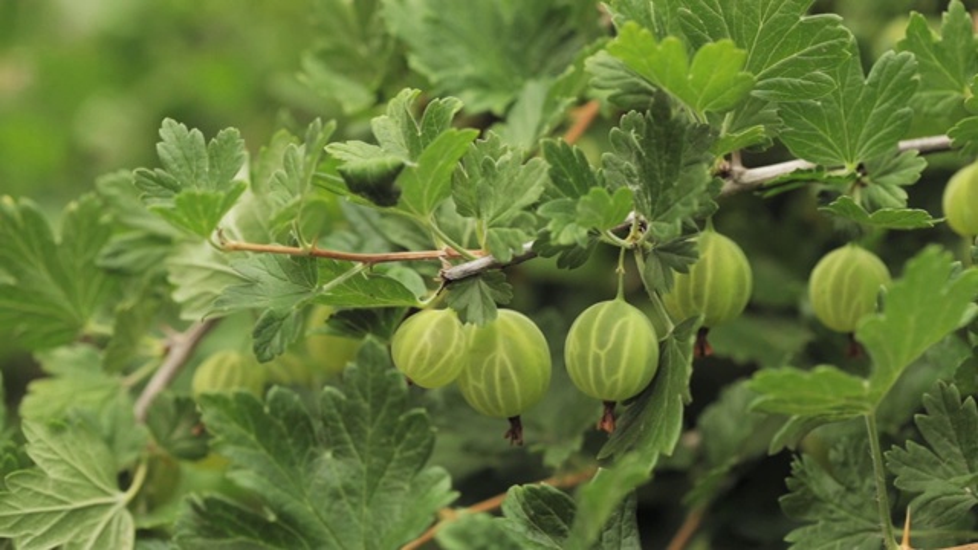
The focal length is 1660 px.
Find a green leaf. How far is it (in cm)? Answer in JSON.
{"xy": [685, 74], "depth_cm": 27.2}
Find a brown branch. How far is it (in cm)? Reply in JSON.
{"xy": [346, 255], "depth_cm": 28.5}
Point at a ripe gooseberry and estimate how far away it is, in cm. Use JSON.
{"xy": [506, 368], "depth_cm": 29.4}
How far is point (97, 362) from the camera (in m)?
0.376
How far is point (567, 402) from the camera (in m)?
0.365
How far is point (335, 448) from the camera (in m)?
0.288
